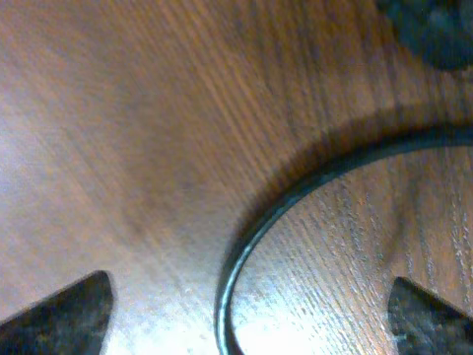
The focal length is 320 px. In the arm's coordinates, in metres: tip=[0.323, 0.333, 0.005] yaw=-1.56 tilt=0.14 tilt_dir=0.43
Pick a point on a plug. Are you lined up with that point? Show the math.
Plug: pixel (451, 31)
Spot straight below the gripper: (256, 265)
Gap right in the picture ≈ 0.046 m
Gap up in the picture ≈ 0.072 m
Picture right, in the arm's axes = (cos(yaw), sin(yaw)) = (cos(-1.56), sin(-1.56)) = (0.011, -1.000)
Picture up, in the arm's axes = (-sin(yaw), cos(yaw)) = (1.000, 0.011)
Move = gap right × picture right + gap up × picture up = 0.046 × (0.011, -1.000) + 0.072 × (1.000, 0.011) = (0.073, -0.045) m
Goal = tip + move = (0.323, 0.333) + (0.073, -0.045) = (0.396, 0.288) m
Length of the move = √(0.073² + (-0.045)²) = 0.086 m
Lined up (within 0.02 m)? 0.086 ≥ 0.02, so no
